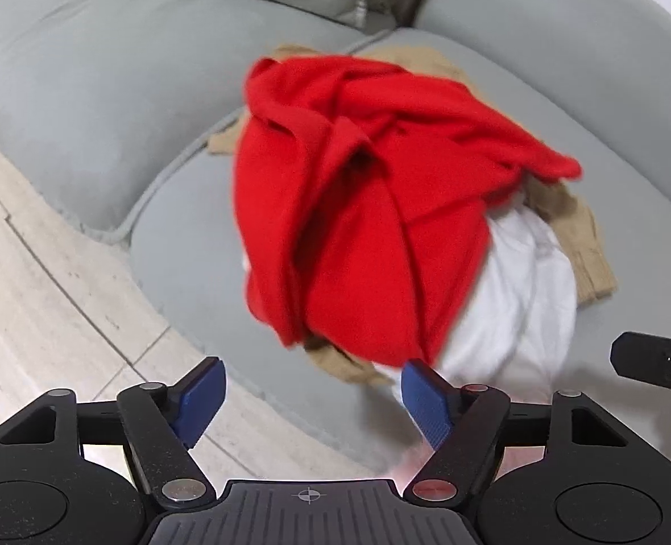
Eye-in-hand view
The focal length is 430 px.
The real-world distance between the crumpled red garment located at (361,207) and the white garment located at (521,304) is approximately 14.6 cm.
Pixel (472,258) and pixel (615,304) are 27.9 cm apart.
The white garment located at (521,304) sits 27.4 cm from the camera.
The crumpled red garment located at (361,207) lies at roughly 20.2 cm from the camera.
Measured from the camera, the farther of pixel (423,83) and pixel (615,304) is pixel (615,304).
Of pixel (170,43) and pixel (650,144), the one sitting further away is pixel (650,144).
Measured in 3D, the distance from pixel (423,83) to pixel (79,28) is 50.3 cm.
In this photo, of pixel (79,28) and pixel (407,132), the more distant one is pixel (79,28).
